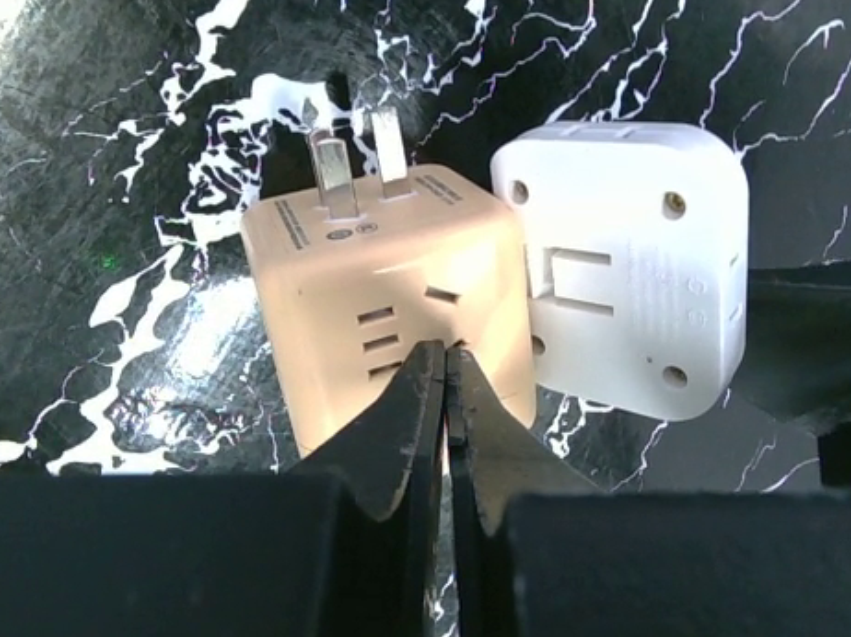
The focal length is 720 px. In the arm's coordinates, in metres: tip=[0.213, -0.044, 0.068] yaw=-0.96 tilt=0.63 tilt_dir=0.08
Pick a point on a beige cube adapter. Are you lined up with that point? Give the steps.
Beige cube adapter: pixel (387, 315)
Going straight down, the gripper lands at: (444, 368)
Offset right in the image ≈ -0.011 m
Offset up in the image ≈ 0.011 m
Image right, in the arm's axes = (cos(yaw), sin(yaw)) = (cos(-0.96), sin(-0.96)) = (0.574, -0.819)
Image up, in the arm's axes = (-sin(yaw), cos(yaw)) = (0.819, 0.574)
Move = offset right * image right + offset up * image up = -0.011 * (0.574, -0.819) + 0.011 * (0.819, 0.574) = (0.003, 0.015) m
Target = tip + move = (0.213, -0.044) + (0.003, 0.015) = (0.216, -0.029) m
Distance to move = sqrt(0.003^2 + 0.015^2) = 0.015 m
Lined up (within 0.02 m)? 0.015 < 0.02, so yes
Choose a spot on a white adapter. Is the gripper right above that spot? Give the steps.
White adapter: pixel (627, 269)
Going straight down, the gripper lands at: (444, 368)
Offset right in the image ≈ 0.040 m
Offset up in the image ≈ 0.019 m
Image right, in the arm's axes = (cos(yaw), sin(yaw)) = (cos(-0.96), sin(-0.96)) = (0.574, -0.819)
Image up, in the arm's axes = (-sin(yaw), cos(yaw)) = (0.819, 0.574)
Move = offset right * image right + offset up * image up = 0.040 * (0.574, -0.819) + 0.019 * (0.819, 0.574) = (0.039, -0.022) m
Target = tip + move = (0.213, -0.044) + (0.039, -0.022) = (0.252, -0.066) m
Distance to move = sqrt(0.039^2 + (-0.022)^2) = 0.045 m
Lined up (within 0.02 m)? 0.045 >= 0.02, so no
